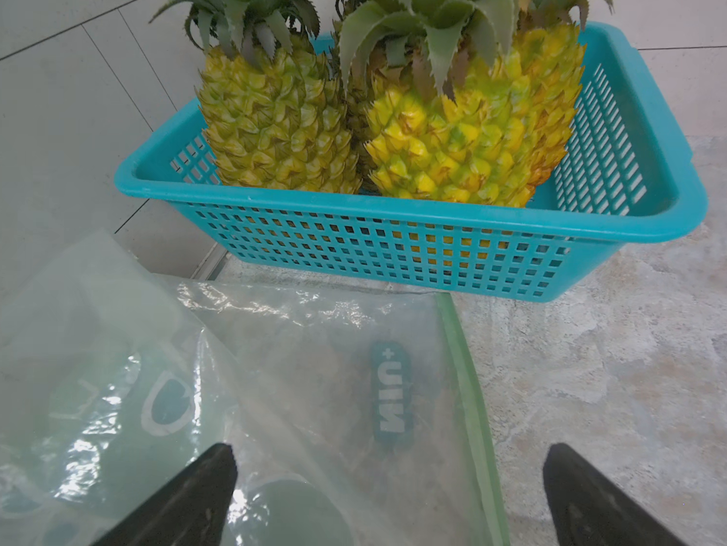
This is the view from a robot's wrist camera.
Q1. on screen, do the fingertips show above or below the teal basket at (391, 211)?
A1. below

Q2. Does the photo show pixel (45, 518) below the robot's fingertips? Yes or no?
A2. yes

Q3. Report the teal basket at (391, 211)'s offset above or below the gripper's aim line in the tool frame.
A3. up 3.8 cm

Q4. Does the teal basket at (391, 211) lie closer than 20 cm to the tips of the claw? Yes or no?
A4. yes

